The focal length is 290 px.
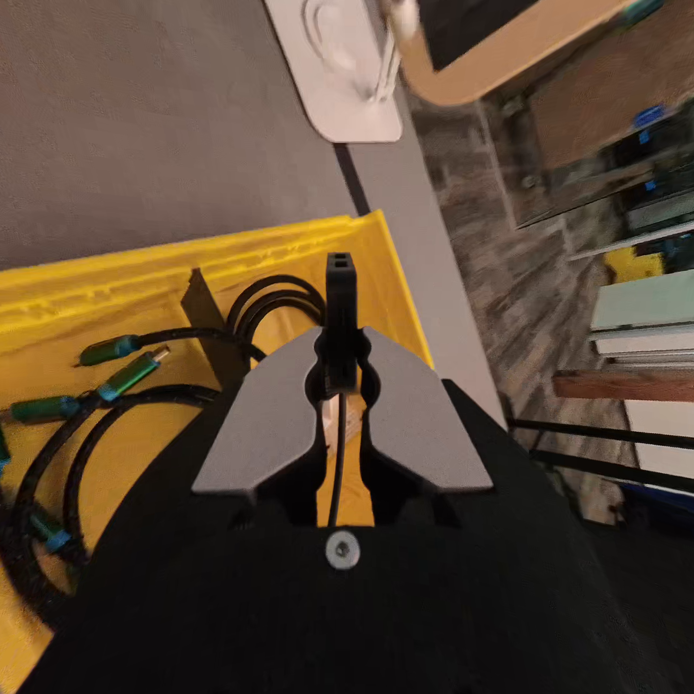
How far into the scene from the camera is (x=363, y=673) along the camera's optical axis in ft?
0.125

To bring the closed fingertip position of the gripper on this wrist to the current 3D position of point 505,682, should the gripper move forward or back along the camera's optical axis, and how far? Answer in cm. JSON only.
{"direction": "back", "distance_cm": 10.8}

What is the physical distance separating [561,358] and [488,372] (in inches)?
112.72

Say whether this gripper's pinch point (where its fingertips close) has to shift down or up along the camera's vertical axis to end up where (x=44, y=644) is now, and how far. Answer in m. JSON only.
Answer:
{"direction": "down", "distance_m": 0.159}

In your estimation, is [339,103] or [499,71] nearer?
[499,71]

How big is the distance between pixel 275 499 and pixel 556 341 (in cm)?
333.2

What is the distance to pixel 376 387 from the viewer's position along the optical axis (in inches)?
3.72

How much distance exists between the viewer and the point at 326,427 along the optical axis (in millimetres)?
269

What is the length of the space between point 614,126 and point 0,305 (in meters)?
3.076

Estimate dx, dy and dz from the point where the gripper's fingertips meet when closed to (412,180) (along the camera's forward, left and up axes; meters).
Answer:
(0.282, -0.097, 0.237)

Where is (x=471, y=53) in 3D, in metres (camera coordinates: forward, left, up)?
(0.213, -0.091, 0.215)

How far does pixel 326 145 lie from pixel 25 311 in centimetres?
32.0

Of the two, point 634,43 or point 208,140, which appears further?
point 634,43

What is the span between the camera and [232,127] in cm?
26.9

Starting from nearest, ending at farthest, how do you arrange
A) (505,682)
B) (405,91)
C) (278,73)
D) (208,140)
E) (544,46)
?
(505,682)
(544,46)
(208,140)
(278,73)
(405,91)

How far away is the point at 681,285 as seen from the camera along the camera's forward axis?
10.439 feet

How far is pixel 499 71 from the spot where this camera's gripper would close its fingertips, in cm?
23.3

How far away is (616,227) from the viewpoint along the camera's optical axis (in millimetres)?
4583

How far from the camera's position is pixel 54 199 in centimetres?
19.2

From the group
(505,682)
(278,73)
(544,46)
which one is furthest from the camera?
(278,73)

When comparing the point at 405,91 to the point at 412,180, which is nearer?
the point at 412,180

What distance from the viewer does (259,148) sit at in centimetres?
28.3

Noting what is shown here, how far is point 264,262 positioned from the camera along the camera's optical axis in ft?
0.726

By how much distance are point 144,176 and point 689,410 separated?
538.3 centimetres

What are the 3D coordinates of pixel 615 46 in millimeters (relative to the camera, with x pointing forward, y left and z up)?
(1833, -1692, 1890)

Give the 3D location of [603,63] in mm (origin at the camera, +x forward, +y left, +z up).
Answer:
(1896, -1670, 1844)

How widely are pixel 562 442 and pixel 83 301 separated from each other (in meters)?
3.312
